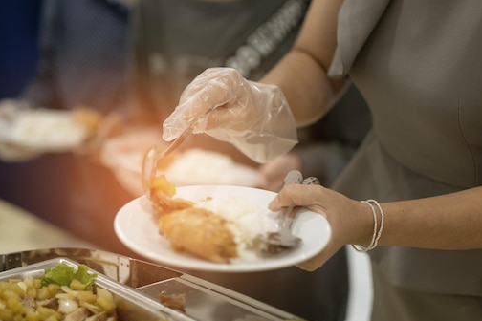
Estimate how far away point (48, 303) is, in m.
1.065
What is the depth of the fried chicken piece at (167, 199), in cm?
104.6
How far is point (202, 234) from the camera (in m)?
0.929
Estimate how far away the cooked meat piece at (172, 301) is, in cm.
102.9
